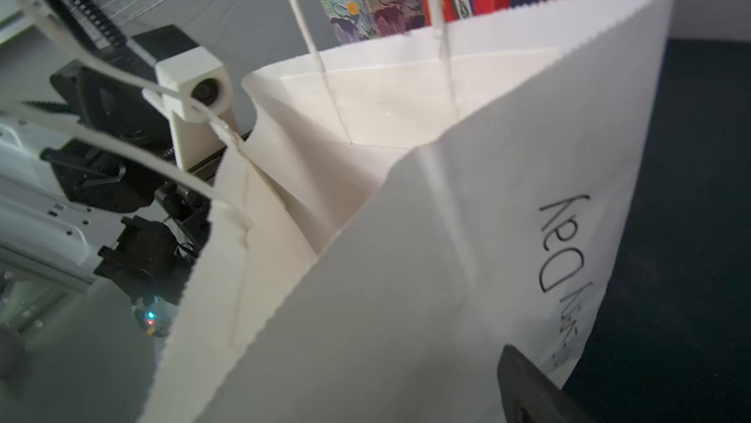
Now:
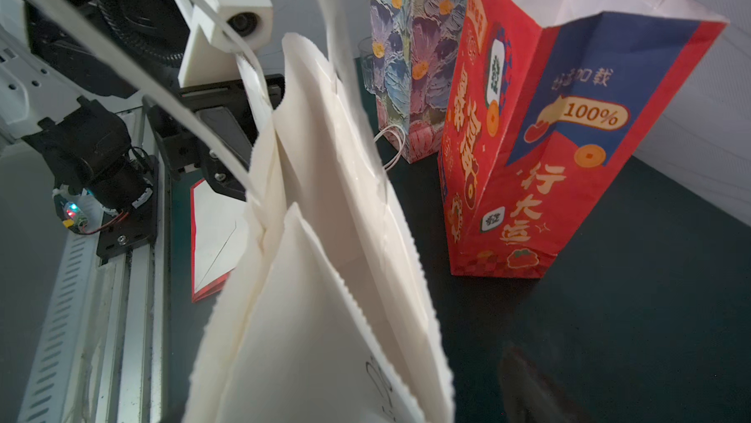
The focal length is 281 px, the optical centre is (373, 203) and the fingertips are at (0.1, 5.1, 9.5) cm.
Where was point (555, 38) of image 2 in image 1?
out of view
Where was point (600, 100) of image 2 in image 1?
out of view
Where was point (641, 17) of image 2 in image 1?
out of view
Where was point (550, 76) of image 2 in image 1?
out of view
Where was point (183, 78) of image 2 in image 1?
[181, 163]
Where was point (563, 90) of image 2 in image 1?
out of view
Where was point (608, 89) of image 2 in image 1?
out of view
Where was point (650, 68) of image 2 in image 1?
out of view
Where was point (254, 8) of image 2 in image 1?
[209, 73]
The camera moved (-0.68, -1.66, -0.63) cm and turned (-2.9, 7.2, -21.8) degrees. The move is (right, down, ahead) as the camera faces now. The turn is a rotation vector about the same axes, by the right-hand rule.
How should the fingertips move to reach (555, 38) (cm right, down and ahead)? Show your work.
Match in image 1: out of view, so can't triangulate
Depth by eye ≈ 16.3 cm
Right of the camera ≈ 10.5 cm
Down from the camera ≈ -9.0 cm
Offset = (right, down, depth) − fingertips = (10.5, -9.0, 16.3) − (0.1, 5.1, 9.5) = (10.4, -14.1, 6.8) cm
Is that point where the fingertips would close? no
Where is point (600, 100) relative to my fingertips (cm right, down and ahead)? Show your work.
Match in image 1: out of view, so can't triangulate
Depth by eye ≈ 19.6 cm
Right of the camera ≈ 15.9 cm
Down from the camera ≈ -6.7 cm
Offset = (right, down, depth) − fingertips = (15.9, -6.7, 19.6) − (0.1, 5.1, 9.5) = (15.8, -11.8, 10.1) cm
Is that point where the fingertips would close? no
